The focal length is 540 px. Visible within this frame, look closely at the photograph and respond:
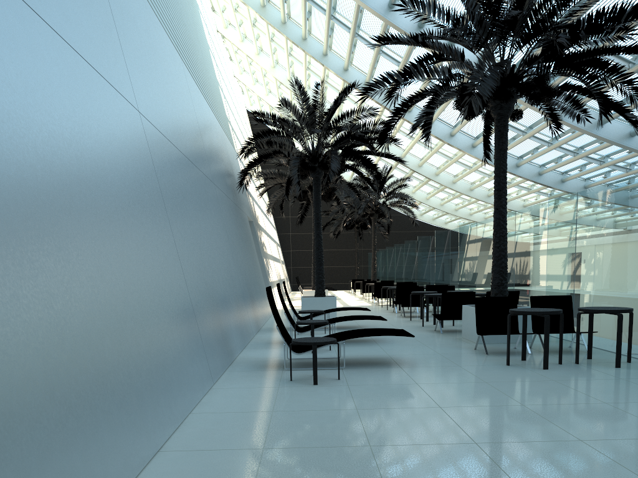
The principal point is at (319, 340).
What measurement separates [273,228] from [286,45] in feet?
44.1

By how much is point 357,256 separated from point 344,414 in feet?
107

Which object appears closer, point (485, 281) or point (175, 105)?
point (175, 105)

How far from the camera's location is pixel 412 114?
20989mm

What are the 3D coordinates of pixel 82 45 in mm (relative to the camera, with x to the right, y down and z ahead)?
(-2061, -2567, 4734)

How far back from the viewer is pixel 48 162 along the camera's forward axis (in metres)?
3.46

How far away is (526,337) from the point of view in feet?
25.9

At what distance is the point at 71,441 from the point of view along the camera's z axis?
2890 millimetres

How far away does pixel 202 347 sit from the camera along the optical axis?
648cm

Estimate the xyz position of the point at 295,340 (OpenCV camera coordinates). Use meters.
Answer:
(-0.29, 0.00, 6.72)

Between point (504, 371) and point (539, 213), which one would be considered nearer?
point (504, 371)

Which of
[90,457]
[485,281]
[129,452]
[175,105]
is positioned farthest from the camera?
[485,281]

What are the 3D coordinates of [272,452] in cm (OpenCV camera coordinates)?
(-35, 85, 409)

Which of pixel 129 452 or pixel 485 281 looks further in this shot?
pixel 485 281

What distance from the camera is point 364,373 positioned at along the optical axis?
23.6ft

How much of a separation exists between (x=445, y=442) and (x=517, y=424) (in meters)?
0.85

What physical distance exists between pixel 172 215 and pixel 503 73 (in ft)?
22.2

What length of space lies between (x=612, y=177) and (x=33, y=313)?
21.3m

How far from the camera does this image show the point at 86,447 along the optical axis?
304 cm

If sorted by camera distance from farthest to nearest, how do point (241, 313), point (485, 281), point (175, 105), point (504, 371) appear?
point (485, 281) > point (241, 313) > point (175, 105) > point (504, 371)

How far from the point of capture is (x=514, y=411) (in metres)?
5.13

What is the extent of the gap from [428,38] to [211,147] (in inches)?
206

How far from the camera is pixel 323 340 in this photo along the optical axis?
6668 mm
